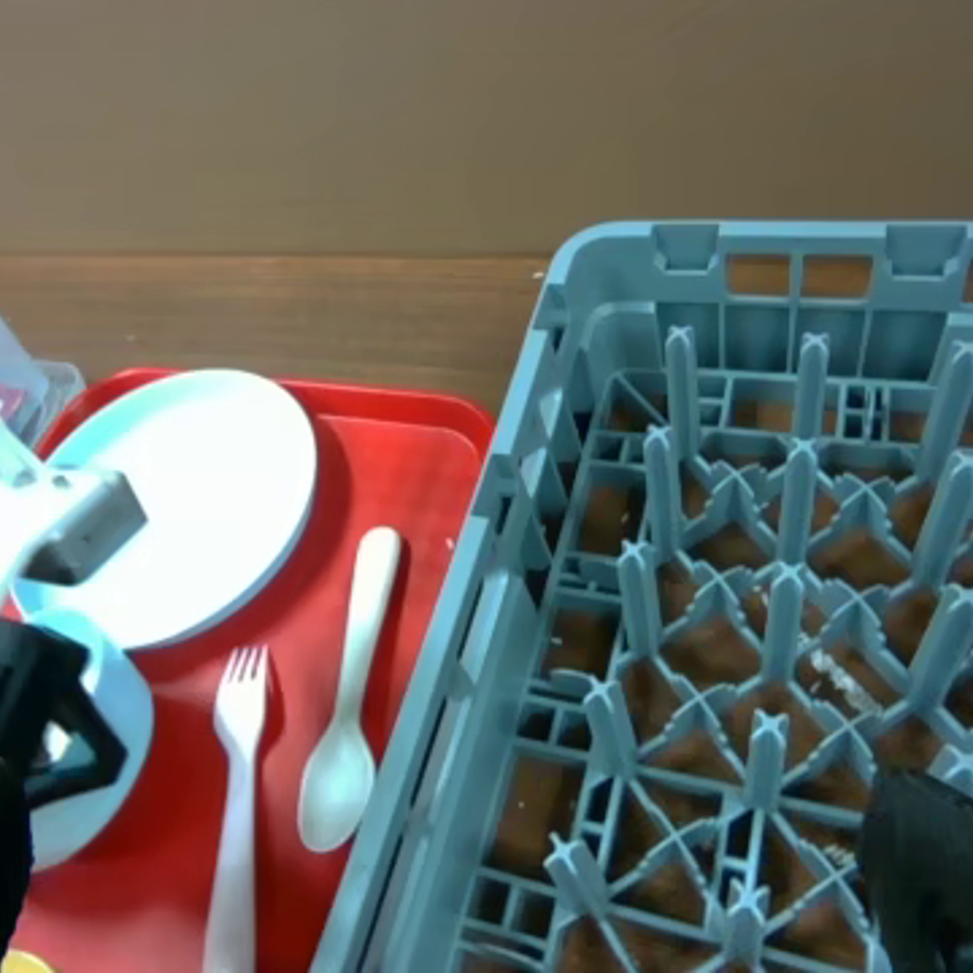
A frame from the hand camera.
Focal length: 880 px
Is 4.9 inches of forward travel enough to carry the fingertips beyond the point where they line up with the red tray near (114, 914)?
A: Yes
B: No
Answer:
B
Hey, the gripper's getting a bit close to the fork near (241, 704) — which way should it scoot sideways to back off?
A: left
B: right
Answer:
B
Which direction, right or left, takes the gripper closer to the red tray near (114, 914)?
A: right
B: left
Answer:
B
vertically in the picture, does the fork near (241, 704) go down or up to reach the red tray near (114, 914)?
A: down
B: up
Answer:
A
